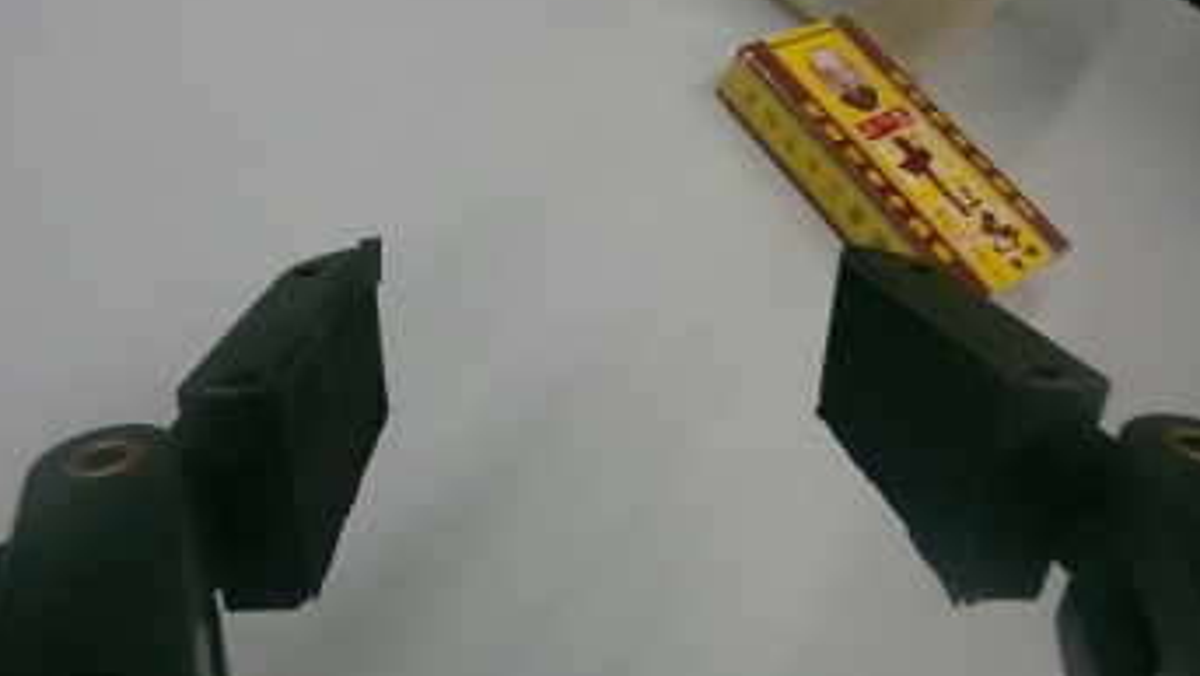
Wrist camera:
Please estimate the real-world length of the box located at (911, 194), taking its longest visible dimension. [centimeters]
11.7
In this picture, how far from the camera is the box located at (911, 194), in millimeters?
250
